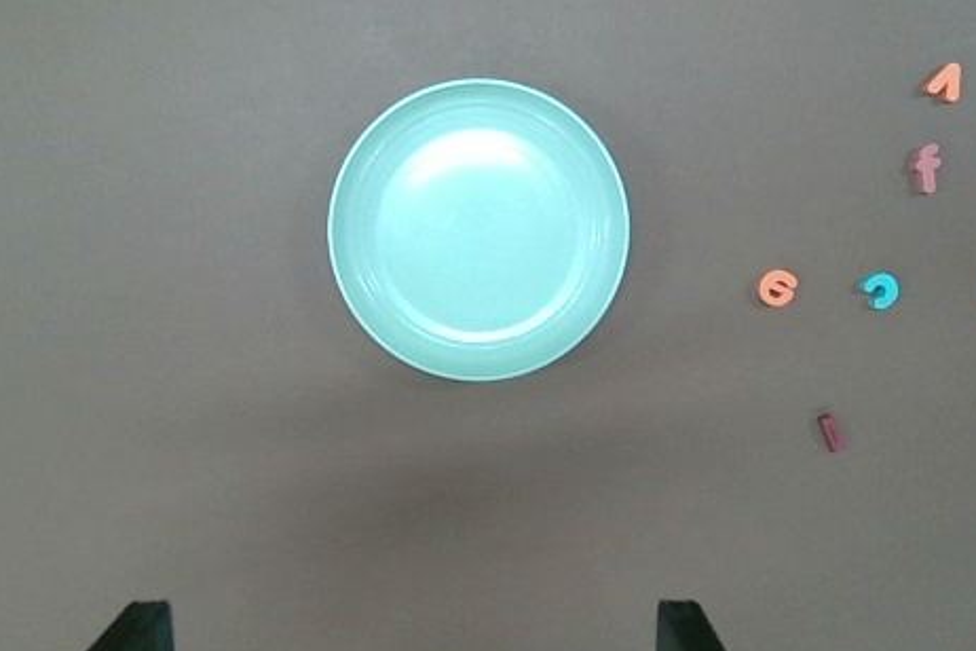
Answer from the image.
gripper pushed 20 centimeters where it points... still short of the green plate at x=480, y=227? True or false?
true

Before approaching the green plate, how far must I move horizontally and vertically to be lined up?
1.7 centimeters right, 8.3 centimeters up

